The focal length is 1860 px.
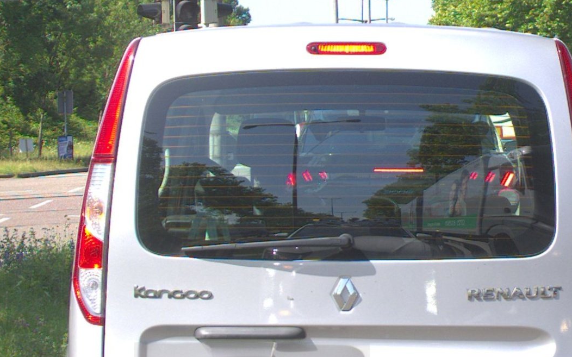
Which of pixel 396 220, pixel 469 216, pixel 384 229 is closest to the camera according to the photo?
pixel 384 229

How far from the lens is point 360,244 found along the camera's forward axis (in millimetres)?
5329

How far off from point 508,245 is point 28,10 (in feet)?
211

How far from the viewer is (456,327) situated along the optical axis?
5338 mm

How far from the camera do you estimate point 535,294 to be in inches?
209

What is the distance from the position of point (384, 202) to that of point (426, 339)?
0.41 metres

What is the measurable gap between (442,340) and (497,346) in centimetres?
16

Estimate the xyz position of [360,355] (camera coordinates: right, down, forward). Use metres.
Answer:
(0.22, 0.50, 5.37)

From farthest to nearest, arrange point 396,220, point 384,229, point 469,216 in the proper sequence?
point 469,216
point 396,220
point 384,229

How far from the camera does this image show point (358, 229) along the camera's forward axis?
5.34 m

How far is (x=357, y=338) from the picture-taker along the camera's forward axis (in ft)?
17.4

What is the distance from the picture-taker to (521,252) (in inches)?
213

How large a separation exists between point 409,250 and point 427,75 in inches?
20.5

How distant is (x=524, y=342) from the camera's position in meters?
5.33

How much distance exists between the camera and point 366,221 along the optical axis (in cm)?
595

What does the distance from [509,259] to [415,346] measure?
14.6 inches

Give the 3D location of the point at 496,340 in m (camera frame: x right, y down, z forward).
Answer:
(0.60, 0.46, 5.32)

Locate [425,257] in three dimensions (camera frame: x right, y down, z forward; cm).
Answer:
(40, 22, 528)

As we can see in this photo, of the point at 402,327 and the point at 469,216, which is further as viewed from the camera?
the point at 469,216

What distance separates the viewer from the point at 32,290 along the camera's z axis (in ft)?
44.0

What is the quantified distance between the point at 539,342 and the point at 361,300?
20.8 inches

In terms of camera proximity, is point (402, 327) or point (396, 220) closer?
point (402, 327)
